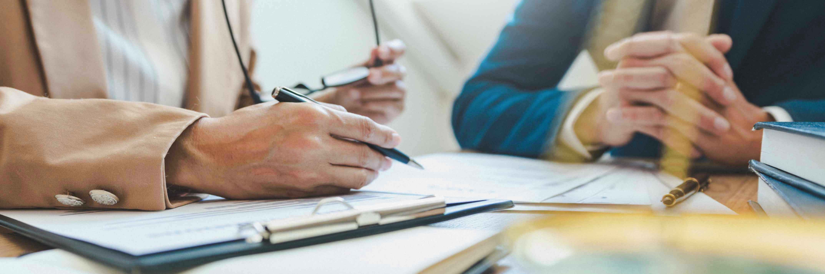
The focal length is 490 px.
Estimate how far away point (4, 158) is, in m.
0.378
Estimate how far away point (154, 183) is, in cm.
37.4
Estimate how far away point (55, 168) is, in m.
0.375
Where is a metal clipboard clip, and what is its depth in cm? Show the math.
Position in the image: (341, 219)
Opposite edges: (240, 234), (445, 202)
Span in the image = sqrt((445 - 240)^2 + (234 - 202)^2) = 207 px
Actual span: about 11.8 cm
Depth = focal length * actual span / span in the image = 490 * 11.8 / 207 = 27.9 cm
